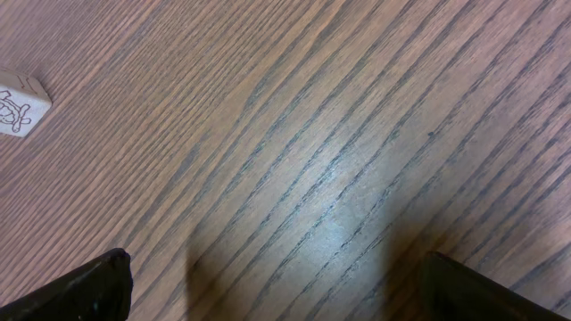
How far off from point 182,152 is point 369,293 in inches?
3.93

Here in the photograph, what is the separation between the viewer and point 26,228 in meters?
0.160

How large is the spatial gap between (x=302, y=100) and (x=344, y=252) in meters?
0.063

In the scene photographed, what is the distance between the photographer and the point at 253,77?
133mm

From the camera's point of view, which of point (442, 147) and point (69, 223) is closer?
point (442, 147)

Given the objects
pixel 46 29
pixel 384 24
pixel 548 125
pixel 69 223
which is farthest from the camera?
pixel 46 29

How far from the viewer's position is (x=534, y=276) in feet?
0.284

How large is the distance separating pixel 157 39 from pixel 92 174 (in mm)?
81

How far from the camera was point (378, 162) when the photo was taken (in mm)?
108

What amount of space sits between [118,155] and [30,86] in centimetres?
8.5

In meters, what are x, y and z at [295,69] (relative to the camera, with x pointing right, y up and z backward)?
(0.006, 0.040, -0.127)

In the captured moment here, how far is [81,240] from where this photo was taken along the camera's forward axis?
0.146m

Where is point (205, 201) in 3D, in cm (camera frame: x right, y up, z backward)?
(-3.4, -1.9, -12.8)

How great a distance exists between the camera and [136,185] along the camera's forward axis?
5.57 inches

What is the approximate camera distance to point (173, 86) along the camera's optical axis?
0.484 ft

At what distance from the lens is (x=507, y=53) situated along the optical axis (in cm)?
10.2

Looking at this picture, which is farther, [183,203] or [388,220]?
[183,203]

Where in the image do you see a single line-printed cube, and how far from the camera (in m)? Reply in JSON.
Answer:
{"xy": [18, 106], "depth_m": 0.171}
